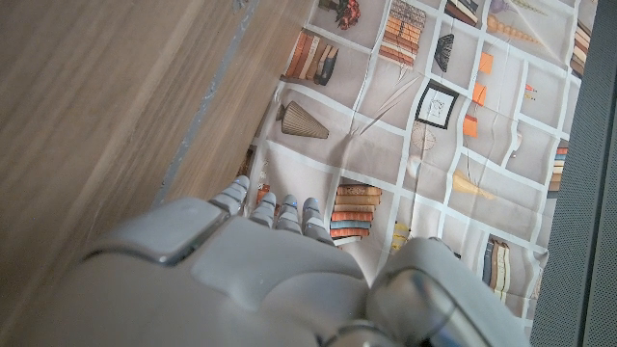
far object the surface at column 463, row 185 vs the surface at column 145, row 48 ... surface at column 463, row 185
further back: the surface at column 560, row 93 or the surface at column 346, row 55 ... surface at column 560, row 93
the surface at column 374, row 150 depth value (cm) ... 55
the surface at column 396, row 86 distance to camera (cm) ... 58
